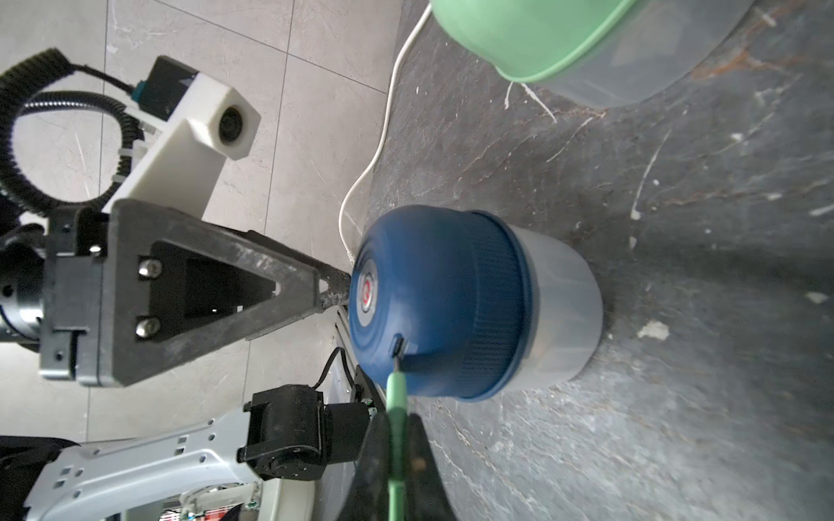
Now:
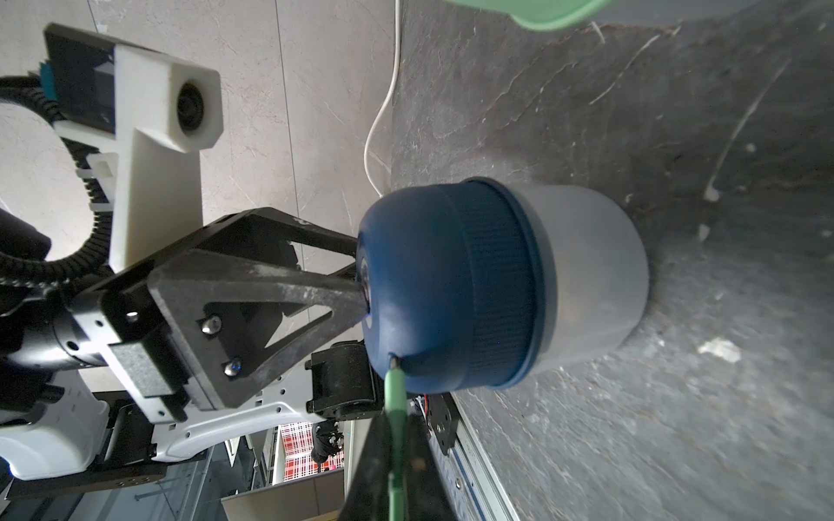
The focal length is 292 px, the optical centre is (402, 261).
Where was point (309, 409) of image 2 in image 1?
[240, 457]
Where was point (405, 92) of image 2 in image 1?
[387, 161]
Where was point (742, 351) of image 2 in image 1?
[669, 327]
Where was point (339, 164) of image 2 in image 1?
[313, 216]
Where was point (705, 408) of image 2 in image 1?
[648, 385]
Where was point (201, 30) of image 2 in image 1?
[209, 76]
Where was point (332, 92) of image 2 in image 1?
[319, 153]
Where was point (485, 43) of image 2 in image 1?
[465, 123]
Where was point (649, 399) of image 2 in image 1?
[604, 391]
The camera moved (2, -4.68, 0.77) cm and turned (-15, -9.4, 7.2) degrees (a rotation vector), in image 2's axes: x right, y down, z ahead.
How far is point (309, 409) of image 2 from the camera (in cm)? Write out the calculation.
Same point in image 1: (240, 457)
Lens distortion: small, but non-square pixels can throw off triangulation
Depth: about 35.3 cm
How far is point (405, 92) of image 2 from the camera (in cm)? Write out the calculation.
Same point in image 1: (387, 161)
Lens distortion: small, but non-square pixels can throw off triangulation
Depth: about 41.8 cm
